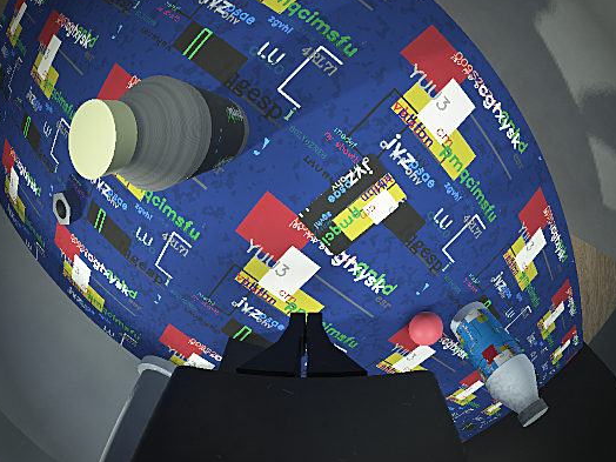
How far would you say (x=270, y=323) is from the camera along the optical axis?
26.7 centimetres

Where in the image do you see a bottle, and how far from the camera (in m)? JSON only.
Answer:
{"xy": [156, 134], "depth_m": 0.086}

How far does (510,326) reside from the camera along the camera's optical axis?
0.925ft

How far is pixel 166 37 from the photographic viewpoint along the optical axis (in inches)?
6.21

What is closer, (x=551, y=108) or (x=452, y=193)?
(x=452, y=193)

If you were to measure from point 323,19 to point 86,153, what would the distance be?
0.646 ft

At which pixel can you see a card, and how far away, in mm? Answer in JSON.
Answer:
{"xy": [353, 205], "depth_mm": 216}

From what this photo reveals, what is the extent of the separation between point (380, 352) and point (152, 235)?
300 mm

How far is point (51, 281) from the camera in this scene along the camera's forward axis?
330mm

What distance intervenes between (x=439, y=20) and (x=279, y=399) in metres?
0.294

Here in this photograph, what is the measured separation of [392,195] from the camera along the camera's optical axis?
0.696ft

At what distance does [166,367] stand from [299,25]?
1.445 ft

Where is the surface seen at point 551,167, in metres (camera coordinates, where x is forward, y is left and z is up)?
(0.495, -0.746, 0.196)

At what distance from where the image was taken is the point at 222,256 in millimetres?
237

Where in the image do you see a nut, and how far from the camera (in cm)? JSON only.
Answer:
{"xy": [71, 203], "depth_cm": 20.0}

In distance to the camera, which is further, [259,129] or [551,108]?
[551,108]

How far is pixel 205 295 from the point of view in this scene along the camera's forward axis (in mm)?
255

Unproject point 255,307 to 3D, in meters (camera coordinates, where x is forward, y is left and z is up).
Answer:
(0.259, 0.057, -0.082)

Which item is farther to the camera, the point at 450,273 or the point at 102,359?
the point at 102,359

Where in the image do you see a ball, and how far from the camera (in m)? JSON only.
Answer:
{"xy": [426, 328], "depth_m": 0.230}

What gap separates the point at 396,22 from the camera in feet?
0.508
